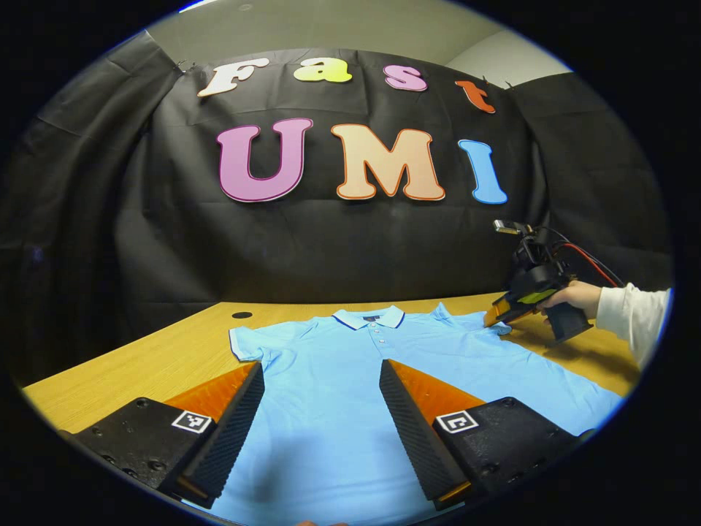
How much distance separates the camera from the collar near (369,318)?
roughly 50.4 cm

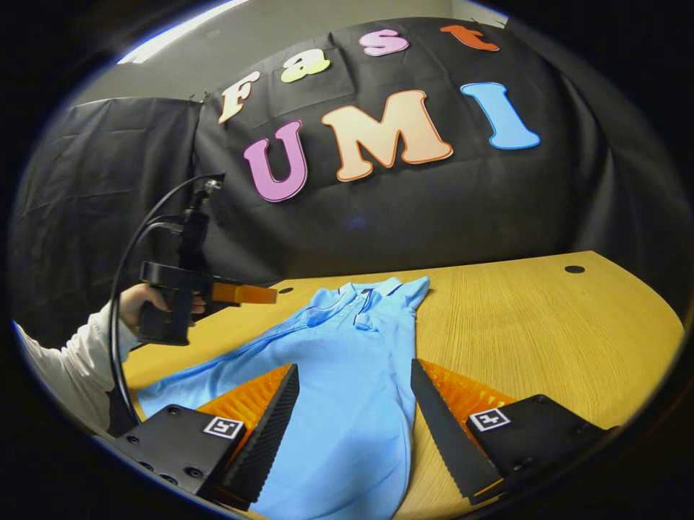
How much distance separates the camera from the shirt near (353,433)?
roughly 16.7 cm

